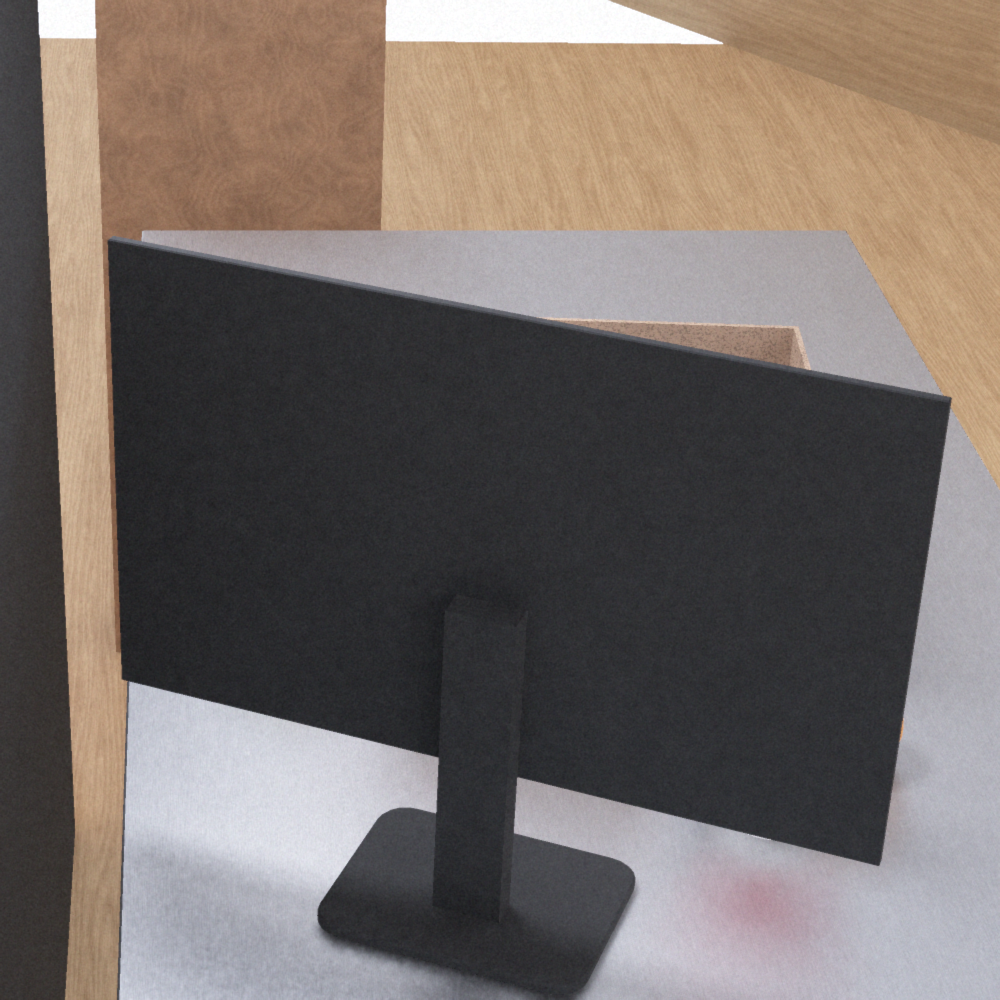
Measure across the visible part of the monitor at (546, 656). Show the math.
True span ≈ 61.2 cm
Endpoints: (118, 574), (901, 724)
Apparent span = √((901 − 118)² + (724 − 574)²) = 797 px
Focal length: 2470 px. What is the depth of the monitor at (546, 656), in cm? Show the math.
Depth = focal length × true span / apparent span = 2470 × 61.2 / 797 = 189.7 cm
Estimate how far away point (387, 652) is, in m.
1.864
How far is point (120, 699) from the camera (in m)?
3.819
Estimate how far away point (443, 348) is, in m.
1.728
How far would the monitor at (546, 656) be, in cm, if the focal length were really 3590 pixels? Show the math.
Depth = focal length × true span / apparent span = 3590 × 61.2 / 797 = 275.7 cm
